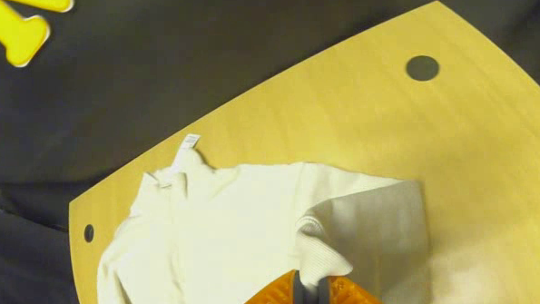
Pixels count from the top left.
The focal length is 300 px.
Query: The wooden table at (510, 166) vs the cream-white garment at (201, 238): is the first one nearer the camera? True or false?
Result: True.
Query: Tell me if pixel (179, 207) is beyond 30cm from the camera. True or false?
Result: True.
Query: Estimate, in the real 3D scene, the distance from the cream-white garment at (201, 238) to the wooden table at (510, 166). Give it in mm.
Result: Best guess: 466mm.
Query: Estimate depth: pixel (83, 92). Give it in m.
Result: Roughly 0.447m from the viewpoint.
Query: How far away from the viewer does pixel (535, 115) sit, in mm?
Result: Roughly 275mm from the viewpoint.
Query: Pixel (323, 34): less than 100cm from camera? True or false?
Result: True.
